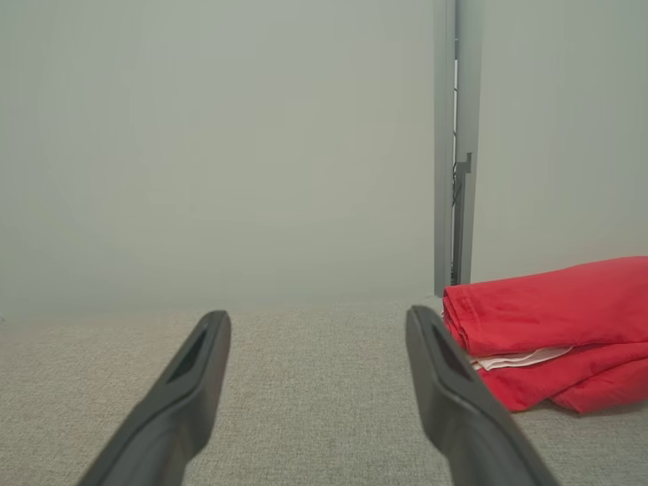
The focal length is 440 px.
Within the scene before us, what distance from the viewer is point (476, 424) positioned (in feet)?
0.242

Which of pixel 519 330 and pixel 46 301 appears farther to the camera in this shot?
pixel 46 301

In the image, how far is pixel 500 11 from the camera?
28.73 inches

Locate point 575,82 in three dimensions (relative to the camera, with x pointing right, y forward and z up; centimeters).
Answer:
(41.4, 74.7, 26.2)

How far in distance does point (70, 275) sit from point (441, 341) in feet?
3.196

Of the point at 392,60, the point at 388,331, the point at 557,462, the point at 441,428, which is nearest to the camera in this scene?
the point at 441,428

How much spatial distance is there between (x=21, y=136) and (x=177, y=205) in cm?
32.0

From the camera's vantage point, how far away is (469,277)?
2.768 ft

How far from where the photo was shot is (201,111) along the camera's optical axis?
0.791 metres

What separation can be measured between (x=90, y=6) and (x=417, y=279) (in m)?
0.745

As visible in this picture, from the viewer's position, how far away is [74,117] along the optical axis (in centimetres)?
80.8

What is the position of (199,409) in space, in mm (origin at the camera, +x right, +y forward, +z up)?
(-24, 81, -32)

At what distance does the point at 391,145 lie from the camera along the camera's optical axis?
0.790 m

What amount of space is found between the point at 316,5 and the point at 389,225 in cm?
38.4

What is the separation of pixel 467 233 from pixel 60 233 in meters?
0.801

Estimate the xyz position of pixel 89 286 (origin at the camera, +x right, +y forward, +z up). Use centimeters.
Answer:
(-49.3, 89.9, -9.0)

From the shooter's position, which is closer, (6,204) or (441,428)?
(441,428)

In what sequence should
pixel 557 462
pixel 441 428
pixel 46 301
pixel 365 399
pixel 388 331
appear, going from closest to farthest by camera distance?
1. pixel 441 428
2. pixel 557 462
3. pixel 365 399
4. pixel 388 331
5. pixel 46 301

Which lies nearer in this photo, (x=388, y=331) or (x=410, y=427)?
(x=410, y=427)

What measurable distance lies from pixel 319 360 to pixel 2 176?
0.804 metres

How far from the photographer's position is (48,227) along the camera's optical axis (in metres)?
0.870

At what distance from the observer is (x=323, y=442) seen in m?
0.304

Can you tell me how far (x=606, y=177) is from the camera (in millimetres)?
782
